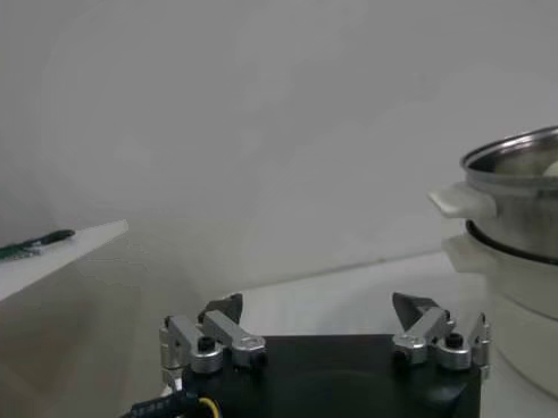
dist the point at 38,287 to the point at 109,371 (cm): 26
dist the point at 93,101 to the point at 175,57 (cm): 19
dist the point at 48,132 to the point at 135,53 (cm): 25
